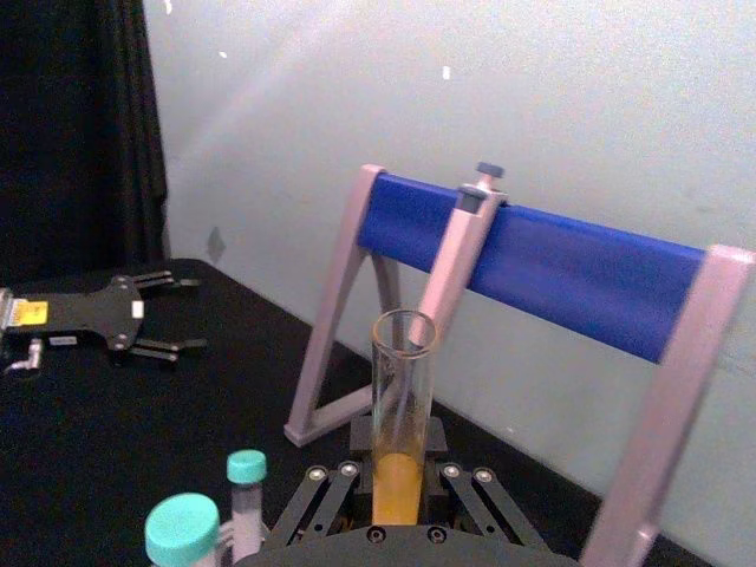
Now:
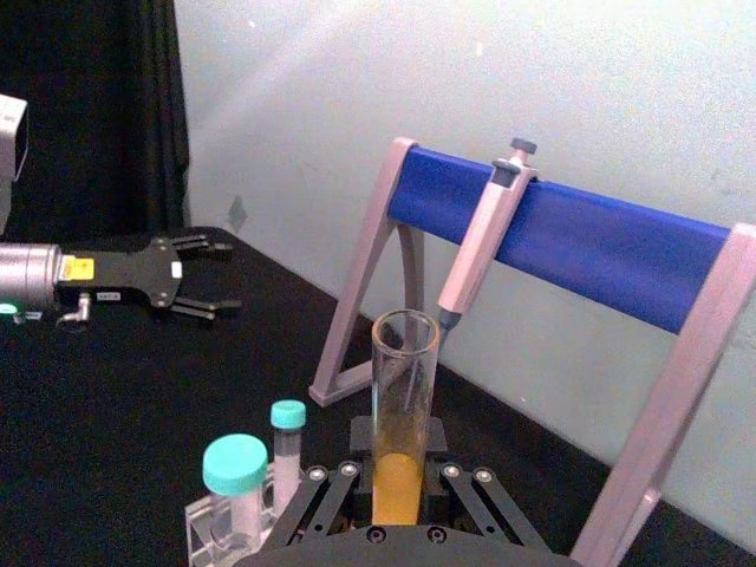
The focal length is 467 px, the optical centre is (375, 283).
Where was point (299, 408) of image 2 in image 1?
[258, 459]
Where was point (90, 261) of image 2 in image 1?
[43, 304]
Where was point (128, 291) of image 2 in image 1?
[84, 334]
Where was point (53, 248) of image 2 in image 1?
[3, 292]
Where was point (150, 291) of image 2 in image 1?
[108, 333]
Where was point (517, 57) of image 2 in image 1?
[485, 79]
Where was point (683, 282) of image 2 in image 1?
[661, 309]
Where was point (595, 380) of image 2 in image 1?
[582, 409]
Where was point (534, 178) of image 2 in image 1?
[503, 203]
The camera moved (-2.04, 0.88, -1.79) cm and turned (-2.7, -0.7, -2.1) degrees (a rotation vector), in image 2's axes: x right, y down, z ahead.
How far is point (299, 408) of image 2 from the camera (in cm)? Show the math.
Match in image 1: (258, 459)
Lens distortion: small
Without the rotation = (258, 459) rotated by (2.7, 0.7, 2.1) degrees = (260, 430)
Shift in x = 260 − 299 = -39 px
Pixels from centre = 260 − 375 = -115 px
Depth = (focal length × move right − pixels from centre × move ahead) ÷ shift = (467 × (-2.04) − (-115) × (-1.79)) ÷ (-39) = (-952.68 − 205.85) ÷ (-39) = -1158.53 ÷ (-39) = 29.7 cm
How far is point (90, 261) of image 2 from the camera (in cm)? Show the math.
Match in image 1: (43, 304)
Lens distortion: small
Without the rotation = (43, 304) rotated by (2.7, 0.7, 2.1) degrees = (52, 270)
Shift in x = 52 − 90 = -38 px
Pixels from centre = 52 − 375 = -323 px
Depth = (focal length × move right − pixels from centre × move ahead) ÷ shift = (467 × (-2.04) − (-323) × (-1.79)) ÷ (-38) = (-952.68 − 578.17) ÷ (-38) = -1530.85 ÷ (-38) = 40.3 cm
